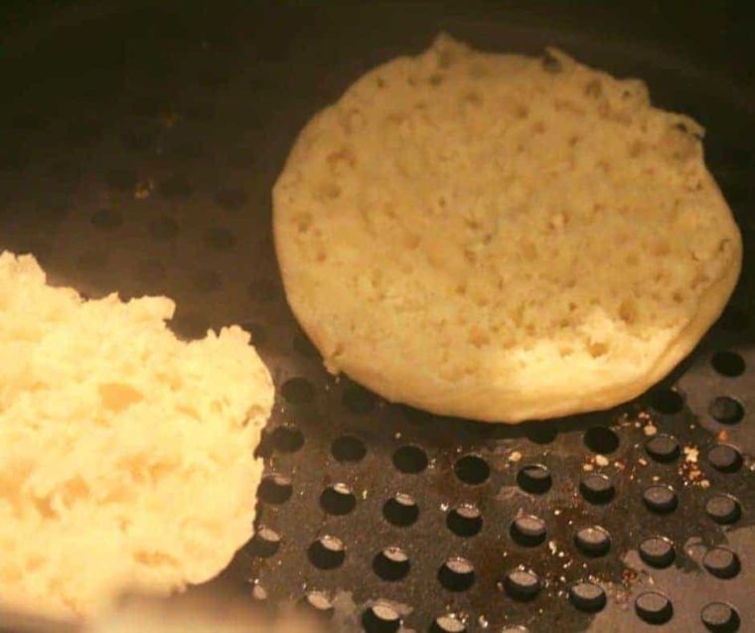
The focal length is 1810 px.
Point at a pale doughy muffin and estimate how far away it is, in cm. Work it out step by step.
Location: (504, 235)
Endpoints: (277, 211), (738, 258)
Size in pixels = √((738 − 277)² + (258 − 211)²) = 463 px
Actual size ≈ 9.0 cm
Distance = focal length × actual size ÷ size in pixels = 1810 × 9.0 ÷ 463 = 35.2 cm
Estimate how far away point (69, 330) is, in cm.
33.5
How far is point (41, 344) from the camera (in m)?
0.331
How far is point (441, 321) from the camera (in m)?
0.343
